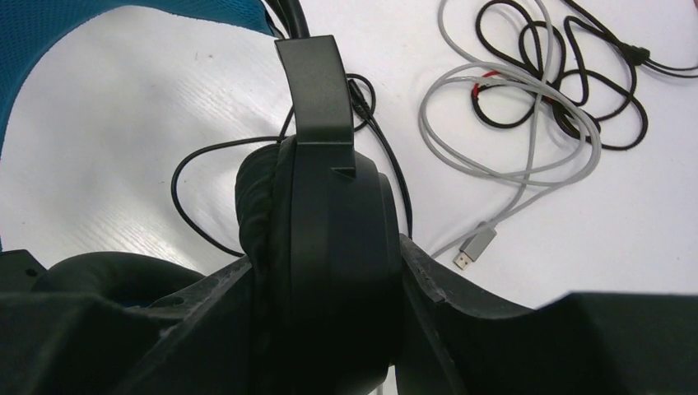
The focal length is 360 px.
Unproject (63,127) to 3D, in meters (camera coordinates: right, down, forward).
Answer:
(-0.224, -0.055, 0.278)

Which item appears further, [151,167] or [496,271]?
[496,271]

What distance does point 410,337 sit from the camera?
0.312 ft

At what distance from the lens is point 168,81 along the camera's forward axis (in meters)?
0.293

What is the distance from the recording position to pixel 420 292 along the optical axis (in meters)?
0.090

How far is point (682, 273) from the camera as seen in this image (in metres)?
0.360

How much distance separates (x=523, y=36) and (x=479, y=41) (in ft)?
0.150

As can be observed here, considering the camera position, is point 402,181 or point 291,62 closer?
point 291,62

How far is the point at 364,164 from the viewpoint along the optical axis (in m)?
0.115

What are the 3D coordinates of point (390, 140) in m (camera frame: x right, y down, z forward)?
(0.040, -0.050, 0.320)

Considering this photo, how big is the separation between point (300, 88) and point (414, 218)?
8.97 inches

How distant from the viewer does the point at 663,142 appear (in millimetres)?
369

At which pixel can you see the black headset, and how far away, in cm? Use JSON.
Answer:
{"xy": [329, 181], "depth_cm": 10.7}

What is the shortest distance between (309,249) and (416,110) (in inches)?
10.23

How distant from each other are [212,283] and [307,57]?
0.234 feet

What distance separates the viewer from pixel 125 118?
0.286 m

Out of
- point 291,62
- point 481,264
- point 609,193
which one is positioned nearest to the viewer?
point 291,62

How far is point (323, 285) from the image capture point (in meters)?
0.093
